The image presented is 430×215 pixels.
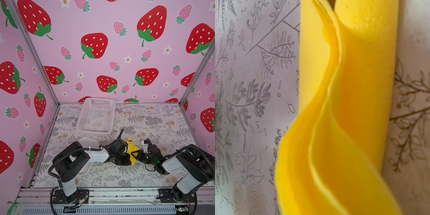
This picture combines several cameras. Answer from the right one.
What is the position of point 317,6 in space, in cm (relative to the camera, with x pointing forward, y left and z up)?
(9.7, 0.1, 3.3)

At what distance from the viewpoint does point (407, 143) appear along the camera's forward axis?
0.085 metres

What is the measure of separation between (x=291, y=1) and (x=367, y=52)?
0.282 ft

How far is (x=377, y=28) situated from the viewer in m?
0.081

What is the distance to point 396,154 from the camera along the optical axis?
0.089 meters

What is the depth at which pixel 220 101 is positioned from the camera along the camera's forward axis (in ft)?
0.938

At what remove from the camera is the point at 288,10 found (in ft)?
0.517

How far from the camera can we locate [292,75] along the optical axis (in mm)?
152

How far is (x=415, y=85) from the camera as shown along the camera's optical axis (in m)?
0.082

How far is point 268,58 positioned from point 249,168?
78 mm

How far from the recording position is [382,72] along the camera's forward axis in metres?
0.084

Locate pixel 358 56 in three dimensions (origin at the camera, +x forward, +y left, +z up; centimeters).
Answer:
(8.3, -1.1, 1.4)

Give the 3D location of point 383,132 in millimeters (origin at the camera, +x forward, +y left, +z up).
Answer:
(88, -20, -7)

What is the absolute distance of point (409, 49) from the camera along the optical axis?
0.274ft
